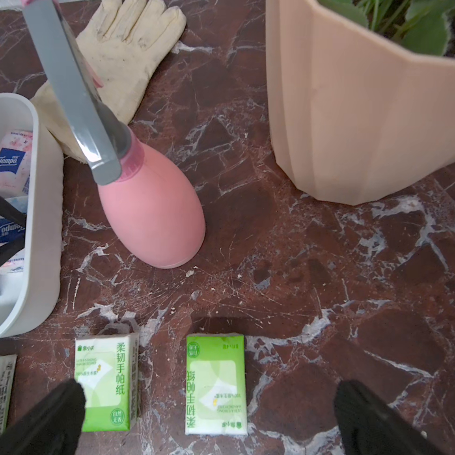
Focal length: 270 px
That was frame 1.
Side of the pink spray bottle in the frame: left.
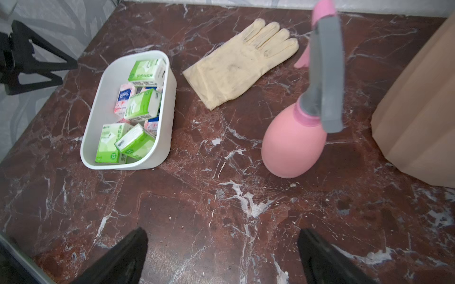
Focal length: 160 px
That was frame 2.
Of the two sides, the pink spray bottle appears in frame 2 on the right.
